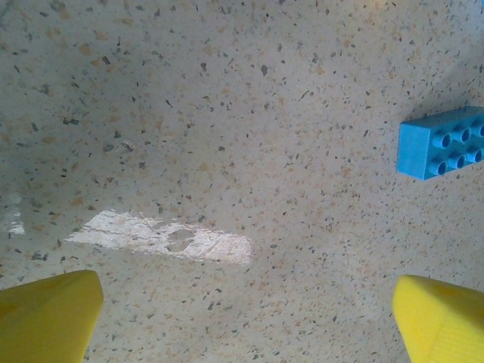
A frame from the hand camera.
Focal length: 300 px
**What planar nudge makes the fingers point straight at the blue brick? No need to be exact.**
right 11 cm, then up 2 cm

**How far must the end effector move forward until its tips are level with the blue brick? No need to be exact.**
9 cm

